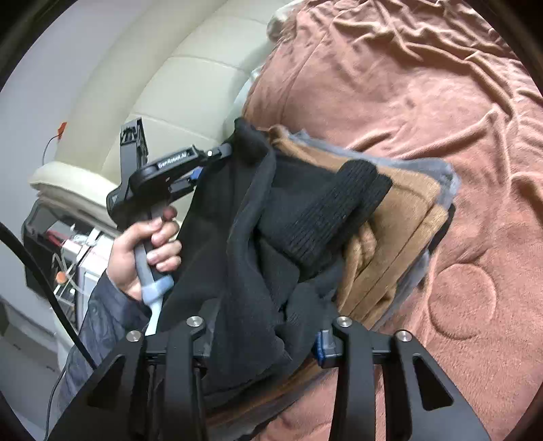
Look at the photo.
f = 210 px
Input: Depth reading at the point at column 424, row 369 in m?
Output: 0.049
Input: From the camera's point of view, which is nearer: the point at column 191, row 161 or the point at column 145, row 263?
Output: point at column 191, row 161
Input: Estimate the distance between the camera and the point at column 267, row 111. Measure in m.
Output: 0.292
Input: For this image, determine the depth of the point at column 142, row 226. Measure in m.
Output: 0.209
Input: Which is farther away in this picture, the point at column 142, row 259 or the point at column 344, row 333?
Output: point at column 142, row 259
